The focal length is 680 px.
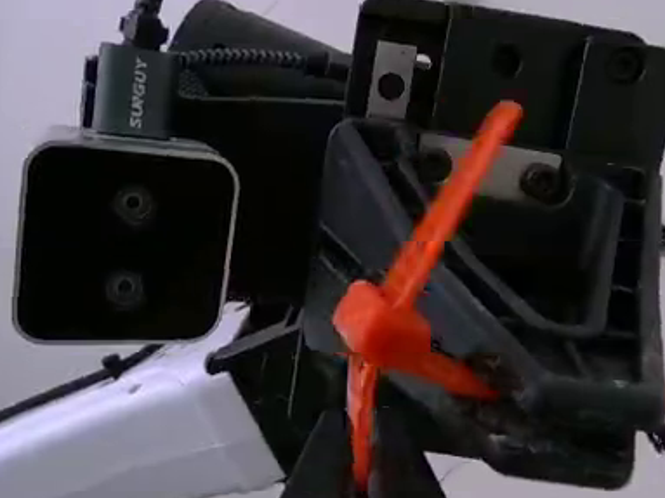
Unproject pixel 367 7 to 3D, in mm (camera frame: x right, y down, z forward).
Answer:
(7, -51, 141)

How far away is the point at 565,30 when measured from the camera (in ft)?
0.440

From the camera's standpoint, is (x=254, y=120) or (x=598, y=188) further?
(x=254, y=120)

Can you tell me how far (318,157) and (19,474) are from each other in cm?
19.8

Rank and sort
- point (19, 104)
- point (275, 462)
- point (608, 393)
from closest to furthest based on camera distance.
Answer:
point (608, 393), point (275, 462), point (19, 104)

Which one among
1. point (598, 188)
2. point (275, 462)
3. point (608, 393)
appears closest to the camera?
point (608, 393)

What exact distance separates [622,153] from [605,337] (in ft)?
0.210

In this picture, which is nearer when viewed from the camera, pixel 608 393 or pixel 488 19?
pixel 608 393

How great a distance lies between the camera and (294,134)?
0.156 metres

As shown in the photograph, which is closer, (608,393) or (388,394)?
(608,393)

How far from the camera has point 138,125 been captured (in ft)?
0.461

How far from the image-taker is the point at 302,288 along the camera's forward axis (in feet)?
0.528

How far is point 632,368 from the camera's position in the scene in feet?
0.251

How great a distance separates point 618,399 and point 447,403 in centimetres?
2.2

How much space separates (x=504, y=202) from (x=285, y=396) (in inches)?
5.45

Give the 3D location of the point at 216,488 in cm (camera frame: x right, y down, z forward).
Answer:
(-4.3, 8.8, 26.2)

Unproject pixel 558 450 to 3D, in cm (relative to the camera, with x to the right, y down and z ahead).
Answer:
(2.4, 2.1, 7.2)

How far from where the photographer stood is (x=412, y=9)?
0.140m

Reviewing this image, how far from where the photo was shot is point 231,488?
26.0 centimetres

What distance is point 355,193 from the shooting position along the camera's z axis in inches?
4.76

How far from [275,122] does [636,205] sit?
7.9 cm

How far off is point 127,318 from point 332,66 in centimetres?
10.9

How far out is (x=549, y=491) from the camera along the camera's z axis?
2.391 ft
